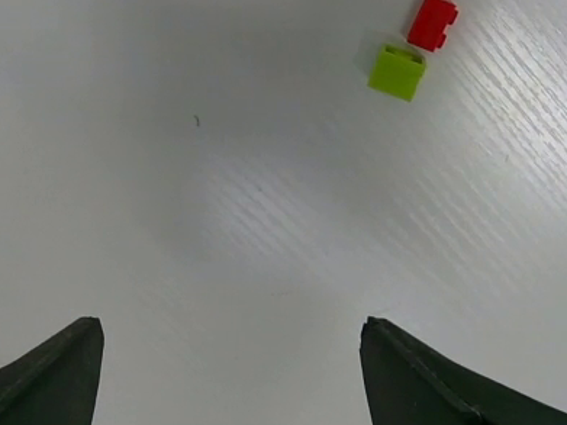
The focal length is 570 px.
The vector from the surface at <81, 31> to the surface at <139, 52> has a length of 25 mm.
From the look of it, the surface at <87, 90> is 230 mm from the camera.
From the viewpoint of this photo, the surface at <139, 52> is 220 mm away.
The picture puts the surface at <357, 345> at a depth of 257 mm.
